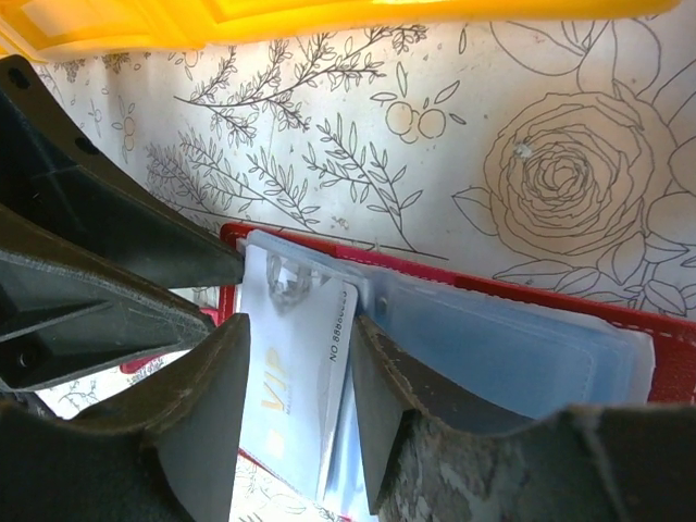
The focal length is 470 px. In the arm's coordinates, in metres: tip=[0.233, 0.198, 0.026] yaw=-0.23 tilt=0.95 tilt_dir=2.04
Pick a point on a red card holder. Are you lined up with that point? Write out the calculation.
Red card holder: at (692, 350)
Where the gripper would land if it went straight down: (327, 313)
Gap right in the picture ≈ 0.095 m
Gap up in the picture ≈ 0.009 m (measured in the arm's xy plane; from this camera angle, the point appears below the landing spot)
Picture right, in the arm's axes = (cos(yaw), sin(yaw)) = (cos(-0.23), sin(-0.23)) = (0.974, -0.228)
Picture up, in the arm's axes = (-sin(yaw), cos(yaw)) = (0.228, 0.974)
Move = gap right × picture right + gap up × picture up = 0.095 × (0.974, -0.228) + 0.009 × (0.228, 0.974) = (0.095, -0.013) m
Target = tip + move = (0.233, 0.198) + (0.095, -0.013) = (0.328, 0.185) m
Distance to move = √(0.095² + (-0.013)²) = 0.096 m
Lined up (within 0.02 m)? 0.096 ≥ 0.02, so no
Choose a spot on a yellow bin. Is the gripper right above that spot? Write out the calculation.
Yellow bin: at (151, 22)
Where the gripper would land if it went straight down: (327, 313)
Gap right in the picture ≈ -0.044 m
Gap up in the picture ≈ 0.093 m
Picture right, in the arm's axes = (cos(yaw), sin(yaw)) = (cos(-0.23), sin(-0.23)) = (0.974, -0.228)
Picture up, in the arm's axes = (-sin(yaw), cos(yaw)) = (0.228, 0.974)
Move = gap right × picture right + gap up × picture up = -0.044 × (0.974, -0.228) + 0.093 × (0.228, 0.974) = (-0.022, 0.101) m
Target = tip + move = (0.233, 0.198) + (-0.022, 0.101) = (0.211, 0.299) m
Distance to move = √((-0.022)² + 0.101²) = 0.103 m
Lined up (within 0.02 m)? 0.103 ≥ 0.02, so no
